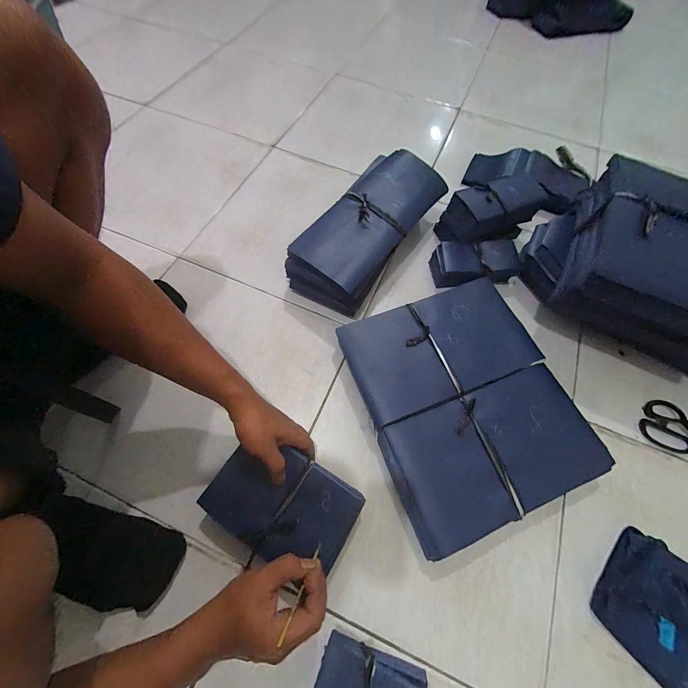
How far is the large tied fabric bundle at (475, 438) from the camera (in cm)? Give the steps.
Endpoints: (416, 300), (523, 516)
True size ≈ 39.9 cm
Apparent size = √((523 - 416)² + (516 - 300)²) = 241 px
Focal length ≈ 290 px
Distance from the camera = focal length · true size / apparent size = 290 · 39.9 / 241 = 48.0 cm
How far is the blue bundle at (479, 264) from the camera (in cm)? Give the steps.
Endpoints: (428, 266), (518, 259)
True size ≈ 18.3 cm
Apparent size = √((518 - 428)² + (266 - 259)²) = 90 px
Distance from the camera = focal length · true size / apparent size = 290 · 18.3 / 90 = 59.0 cm
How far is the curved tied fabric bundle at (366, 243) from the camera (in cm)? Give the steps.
Endpoints: (416, 155), (307, 298)
True size ≈ 36.1 cm
Apparent size = √((416 - 307)² + (298 - 155)²) = 180 px
Distance from the camera = focal length · true size / apparent size = 290 · 36.1 / 180 = 58.2 cm
